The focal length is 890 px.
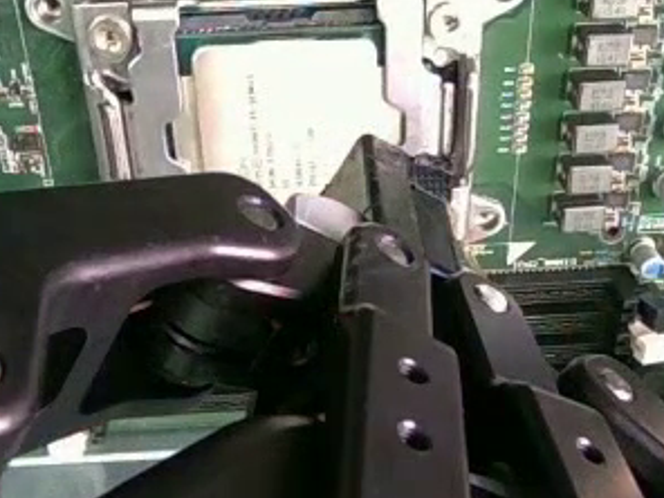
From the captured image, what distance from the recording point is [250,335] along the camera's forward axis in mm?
110

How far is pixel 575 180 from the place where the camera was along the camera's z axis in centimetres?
20.2

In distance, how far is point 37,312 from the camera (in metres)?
0.080

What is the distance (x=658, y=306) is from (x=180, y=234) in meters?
0.145

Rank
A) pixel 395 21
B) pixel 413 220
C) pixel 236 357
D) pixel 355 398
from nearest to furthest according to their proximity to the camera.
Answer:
pixel 355 398 → pixel 236 357 → pixel 413 220 → pixel 395 21

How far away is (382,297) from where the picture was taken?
107 mm

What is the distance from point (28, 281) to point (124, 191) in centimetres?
2.3

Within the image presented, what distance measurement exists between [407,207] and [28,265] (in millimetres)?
69

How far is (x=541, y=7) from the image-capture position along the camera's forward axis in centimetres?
18.7

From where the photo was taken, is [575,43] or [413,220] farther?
[575,43]

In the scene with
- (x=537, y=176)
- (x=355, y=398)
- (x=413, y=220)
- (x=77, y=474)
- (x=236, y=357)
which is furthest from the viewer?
(x=77, y=474)

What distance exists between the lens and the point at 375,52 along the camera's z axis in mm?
183

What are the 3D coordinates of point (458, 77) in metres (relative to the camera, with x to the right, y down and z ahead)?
(0.027, -0.037, 0.192)

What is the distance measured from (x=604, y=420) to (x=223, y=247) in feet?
0.159

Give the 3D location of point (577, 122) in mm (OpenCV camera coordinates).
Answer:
(54, -28, 197)

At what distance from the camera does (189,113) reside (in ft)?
0.616

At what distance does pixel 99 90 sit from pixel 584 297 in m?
0.129

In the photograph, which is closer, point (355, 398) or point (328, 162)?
point (355, 398)

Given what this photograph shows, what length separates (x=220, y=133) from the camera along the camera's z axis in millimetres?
189

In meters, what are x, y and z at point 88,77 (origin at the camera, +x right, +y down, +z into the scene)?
(-0.050, -0.036, 0.183)

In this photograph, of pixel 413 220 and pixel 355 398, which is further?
pixel 413 220

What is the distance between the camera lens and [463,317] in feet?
0.390

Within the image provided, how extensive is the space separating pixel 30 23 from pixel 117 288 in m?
0.109
